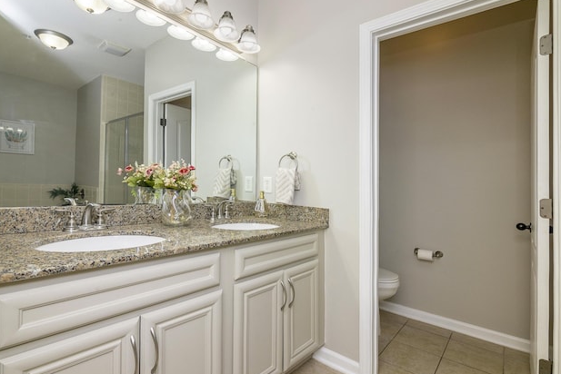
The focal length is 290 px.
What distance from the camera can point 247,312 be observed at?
51.4 inches

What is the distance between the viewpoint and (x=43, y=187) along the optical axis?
1289 millimetres

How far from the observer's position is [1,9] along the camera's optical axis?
1.18 meters

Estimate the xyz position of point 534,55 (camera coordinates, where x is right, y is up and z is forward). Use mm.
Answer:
(1272, 659, 1475)

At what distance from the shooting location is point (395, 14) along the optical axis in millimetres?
1504

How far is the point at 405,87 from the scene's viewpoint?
247 centimetres

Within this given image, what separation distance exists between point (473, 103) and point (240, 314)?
7.01ft

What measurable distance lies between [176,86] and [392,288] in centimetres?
195

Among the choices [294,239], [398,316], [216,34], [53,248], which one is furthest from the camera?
[398,316]

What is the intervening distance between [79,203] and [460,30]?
8.72ft

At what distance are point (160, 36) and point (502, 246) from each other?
2.57 metres

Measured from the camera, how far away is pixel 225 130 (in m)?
2.06

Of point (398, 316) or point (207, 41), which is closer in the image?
point (207, 41)

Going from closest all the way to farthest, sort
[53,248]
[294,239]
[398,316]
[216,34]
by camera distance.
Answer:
[53,248] < [294,239] < [216,34] < [398,316]

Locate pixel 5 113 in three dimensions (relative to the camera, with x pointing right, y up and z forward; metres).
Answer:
(-1.12, 0.30, 1.20)

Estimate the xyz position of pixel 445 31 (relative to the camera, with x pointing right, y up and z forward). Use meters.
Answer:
(1.22, 1.15, 2.17)

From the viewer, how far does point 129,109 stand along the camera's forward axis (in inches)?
62.3

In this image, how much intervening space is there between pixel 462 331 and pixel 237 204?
189 centimetres

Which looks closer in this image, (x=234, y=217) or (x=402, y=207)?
(x=234, y=217)

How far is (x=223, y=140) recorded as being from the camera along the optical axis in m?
2.04

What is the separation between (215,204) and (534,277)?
1783mm

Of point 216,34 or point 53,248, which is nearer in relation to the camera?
point 53,248

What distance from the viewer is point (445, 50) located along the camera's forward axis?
226cm
